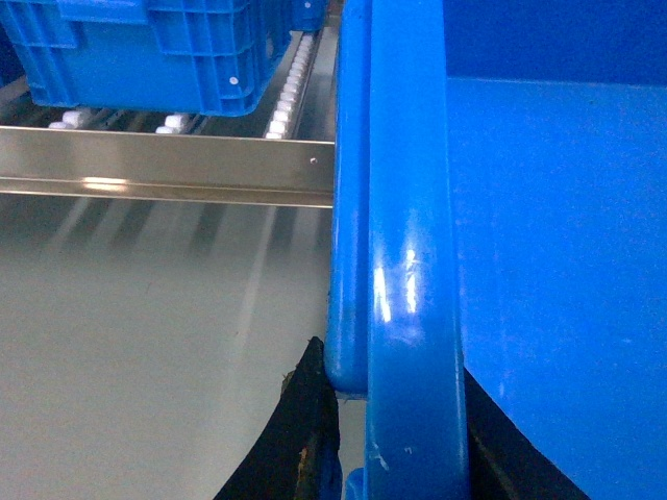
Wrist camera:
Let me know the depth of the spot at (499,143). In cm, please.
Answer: 25.9 centimetres
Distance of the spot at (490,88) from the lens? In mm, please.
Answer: 276 millimetres
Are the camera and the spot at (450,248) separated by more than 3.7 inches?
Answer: no
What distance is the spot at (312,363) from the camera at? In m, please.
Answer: 0.084 metres
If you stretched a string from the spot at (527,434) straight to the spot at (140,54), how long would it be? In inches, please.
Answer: 23.6 inches
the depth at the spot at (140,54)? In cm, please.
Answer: 53.8 centimetres
